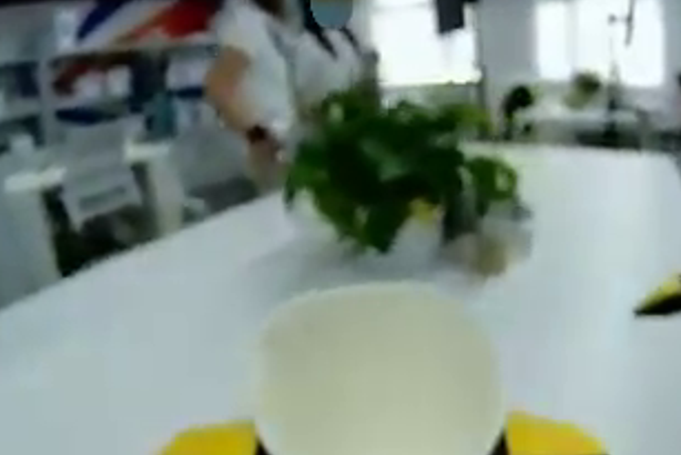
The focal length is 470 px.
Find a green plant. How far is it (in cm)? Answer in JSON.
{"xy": [373, 163], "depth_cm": 66.1}
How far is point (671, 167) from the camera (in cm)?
140.8
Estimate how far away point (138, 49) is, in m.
4.812
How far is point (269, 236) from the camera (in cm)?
104.8
